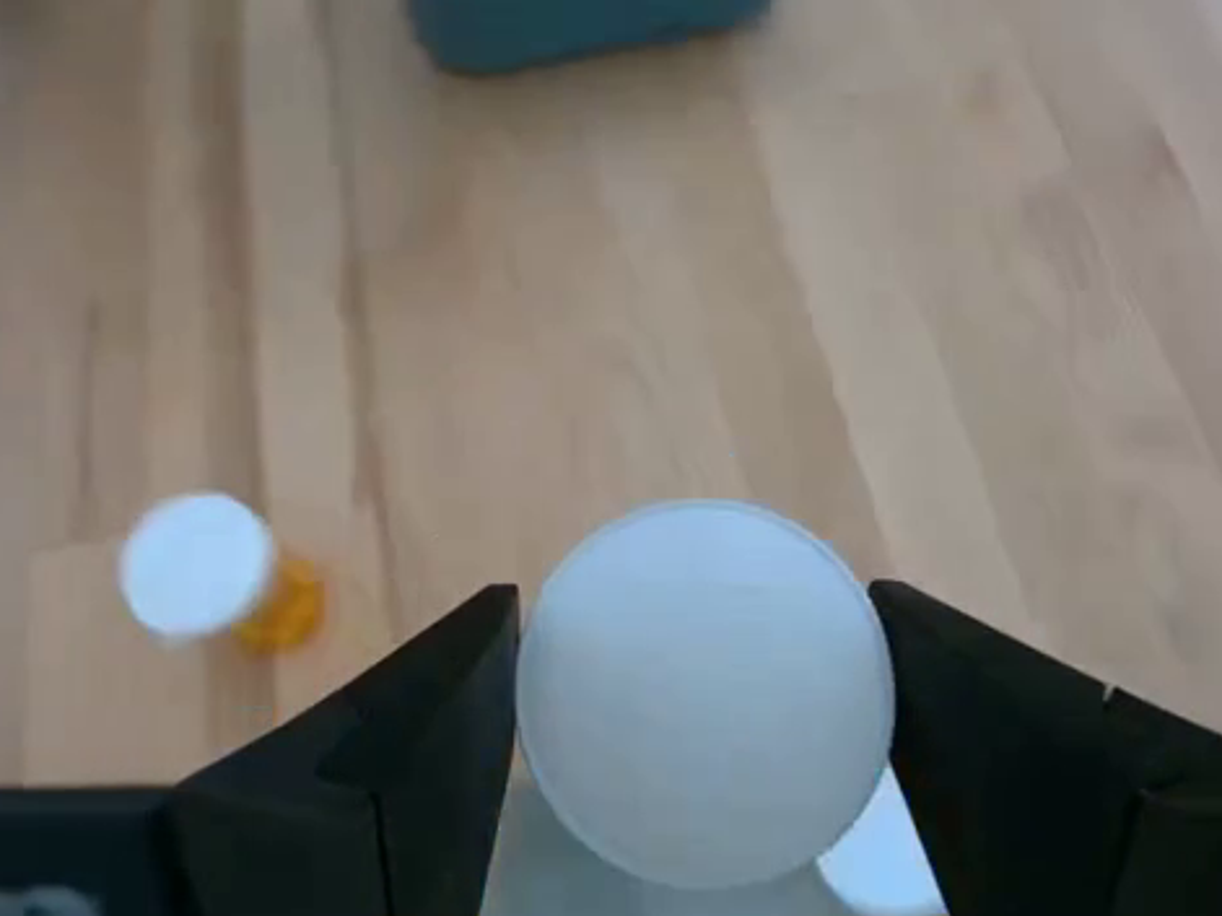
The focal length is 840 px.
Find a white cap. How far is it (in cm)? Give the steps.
Location: (198, 556)
Opposite edges: (123, 588), (271, 539)
Apparent span = √((271 − 123)² + (588 − 539)²) = 156 px
Actual span ≈ 4.7 cm
Depth = focal length × actual span / apparent span = 840 × 4.7 / 156 = 25.3 cm
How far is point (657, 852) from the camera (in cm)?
9.4
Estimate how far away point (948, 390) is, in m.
0.34
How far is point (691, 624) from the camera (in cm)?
9.8
